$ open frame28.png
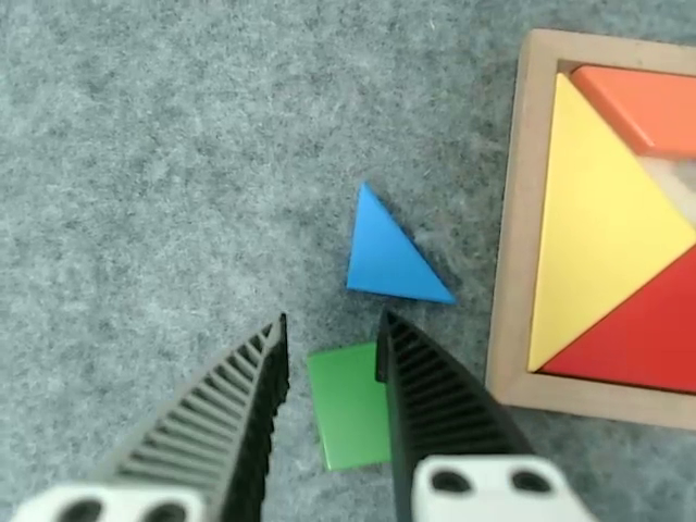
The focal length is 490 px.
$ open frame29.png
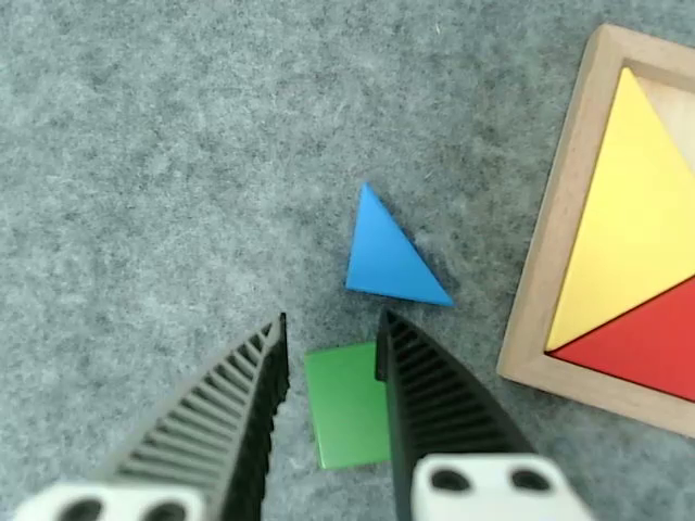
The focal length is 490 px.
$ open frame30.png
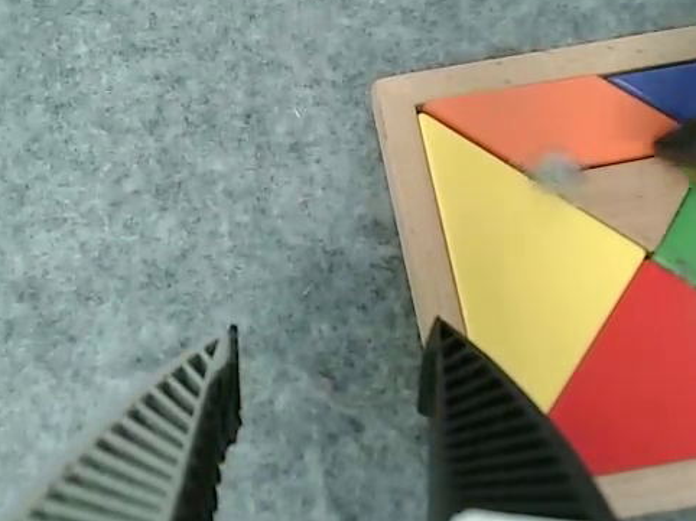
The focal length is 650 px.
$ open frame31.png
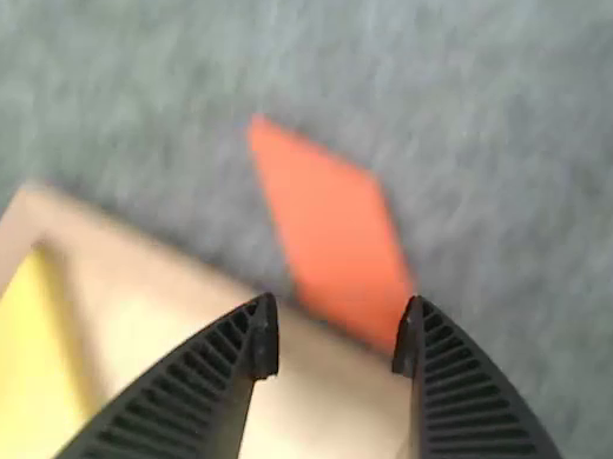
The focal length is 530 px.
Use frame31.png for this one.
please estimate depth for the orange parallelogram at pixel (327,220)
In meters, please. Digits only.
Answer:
0.138
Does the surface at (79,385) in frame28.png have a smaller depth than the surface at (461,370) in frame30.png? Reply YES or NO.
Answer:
NO
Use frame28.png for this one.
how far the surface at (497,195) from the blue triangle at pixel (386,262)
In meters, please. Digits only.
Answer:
0.045
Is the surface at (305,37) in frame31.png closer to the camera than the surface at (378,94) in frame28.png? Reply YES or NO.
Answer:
YES
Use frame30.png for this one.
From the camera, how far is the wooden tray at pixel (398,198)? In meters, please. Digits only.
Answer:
0.174
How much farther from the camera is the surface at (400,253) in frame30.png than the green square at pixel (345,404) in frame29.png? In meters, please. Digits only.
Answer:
0.030
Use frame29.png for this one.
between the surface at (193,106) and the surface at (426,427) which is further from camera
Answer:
surface at (193,106)
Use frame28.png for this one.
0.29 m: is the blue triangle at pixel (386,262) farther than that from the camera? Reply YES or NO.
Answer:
NO
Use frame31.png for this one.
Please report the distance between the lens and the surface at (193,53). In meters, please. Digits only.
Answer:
0.142
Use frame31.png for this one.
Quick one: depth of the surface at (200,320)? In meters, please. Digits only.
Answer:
0.136
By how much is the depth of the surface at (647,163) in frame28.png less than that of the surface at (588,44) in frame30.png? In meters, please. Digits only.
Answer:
0.026
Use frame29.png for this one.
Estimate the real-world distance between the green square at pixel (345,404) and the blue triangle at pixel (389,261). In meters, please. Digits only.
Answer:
0.046
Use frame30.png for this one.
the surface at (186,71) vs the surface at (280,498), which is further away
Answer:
surface at (186,71)
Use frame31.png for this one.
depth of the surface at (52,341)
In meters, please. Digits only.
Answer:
0.126
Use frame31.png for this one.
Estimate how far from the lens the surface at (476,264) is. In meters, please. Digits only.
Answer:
0.137
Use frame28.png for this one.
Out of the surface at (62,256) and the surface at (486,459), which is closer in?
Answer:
surface at (486,459)
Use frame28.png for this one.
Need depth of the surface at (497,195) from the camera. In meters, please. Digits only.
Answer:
0.166
